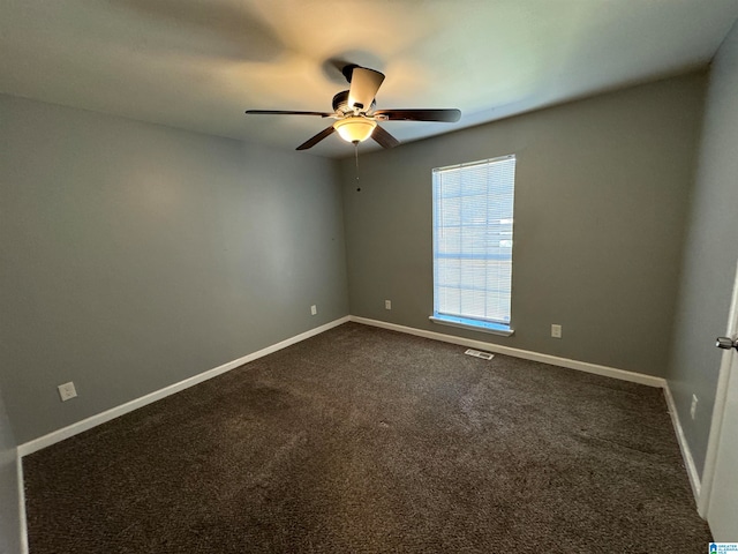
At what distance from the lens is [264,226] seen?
3.20 meters

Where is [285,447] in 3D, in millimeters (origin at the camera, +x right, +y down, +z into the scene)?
(-534, 1086, 1876)

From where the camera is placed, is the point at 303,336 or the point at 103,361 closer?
the point at 103,361

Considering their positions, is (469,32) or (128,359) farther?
(128,359)

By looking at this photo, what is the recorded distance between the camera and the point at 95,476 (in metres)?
1.72

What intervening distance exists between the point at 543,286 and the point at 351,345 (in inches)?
81.7

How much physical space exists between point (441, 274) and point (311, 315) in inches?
67.2

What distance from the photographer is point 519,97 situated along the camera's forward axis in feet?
7.27

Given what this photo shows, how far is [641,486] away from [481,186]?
8.03 feet

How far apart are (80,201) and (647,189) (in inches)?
160

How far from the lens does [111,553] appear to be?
1284 millimetres

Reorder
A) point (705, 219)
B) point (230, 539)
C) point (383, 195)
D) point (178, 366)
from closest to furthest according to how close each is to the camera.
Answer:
point (230, 539), point (705, 219), point (178, 366), point (383, 195)

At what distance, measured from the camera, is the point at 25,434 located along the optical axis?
1931 mm

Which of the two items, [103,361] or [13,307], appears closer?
[13,307]

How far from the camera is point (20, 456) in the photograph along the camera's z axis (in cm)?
188

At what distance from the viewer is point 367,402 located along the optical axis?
2.31 m

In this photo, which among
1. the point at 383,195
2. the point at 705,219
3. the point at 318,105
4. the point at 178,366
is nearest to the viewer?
the point at 705,219

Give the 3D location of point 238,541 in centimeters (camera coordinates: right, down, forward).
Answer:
(-58, 118, 131)

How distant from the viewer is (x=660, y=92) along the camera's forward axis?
2020 millimetres

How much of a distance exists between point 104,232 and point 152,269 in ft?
1.34

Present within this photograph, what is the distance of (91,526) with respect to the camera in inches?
55.6

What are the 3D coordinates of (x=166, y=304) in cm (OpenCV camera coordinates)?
(-174, 23, 253)

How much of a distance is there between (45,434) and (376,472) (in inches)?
89.6
